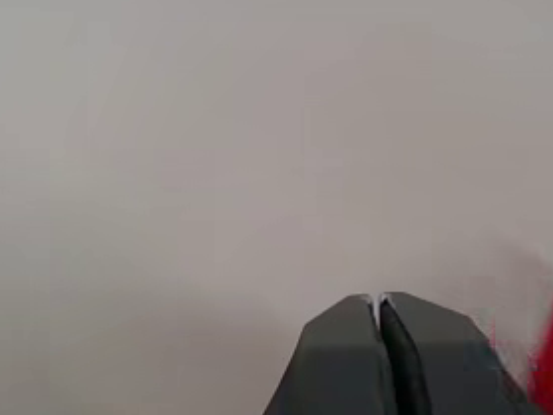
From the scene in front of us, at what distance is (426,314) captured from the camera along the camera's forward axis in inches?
3.22

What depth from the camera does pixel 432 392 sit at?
6.7 cm

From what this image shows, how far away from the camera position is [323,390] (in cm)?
6.9

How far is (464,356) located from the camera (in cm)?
7.2
